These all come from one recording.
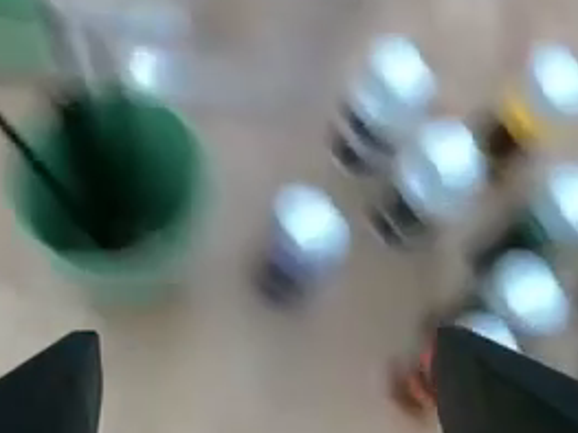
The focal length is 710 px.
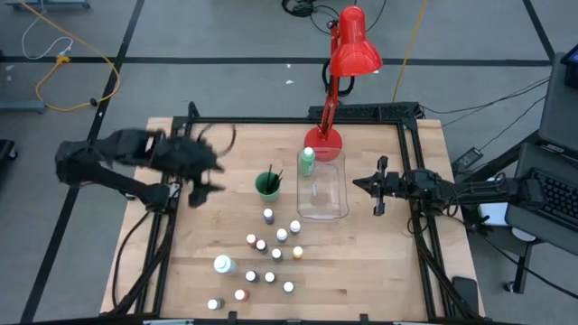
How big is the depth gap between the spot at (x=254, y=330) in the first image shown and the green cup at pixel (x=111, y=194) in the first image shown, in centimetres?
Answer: Around 6.7 cm.
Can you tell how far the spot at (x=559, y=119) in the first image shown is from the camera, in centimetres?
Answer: Around 39.0 cm.
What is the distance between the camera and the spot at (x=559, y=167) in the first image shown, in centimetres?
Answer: Around 48.6 cm.
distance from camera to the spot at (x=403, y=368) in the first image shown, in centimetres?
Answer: Around 42.2 cm.
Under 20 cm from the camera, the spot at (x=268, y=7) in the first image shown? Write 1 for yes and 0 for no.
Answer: 0
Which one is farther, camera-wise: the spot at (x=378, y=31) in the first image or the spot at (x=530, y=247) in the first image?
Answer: The spot at (x=378, y=31) in the first image.
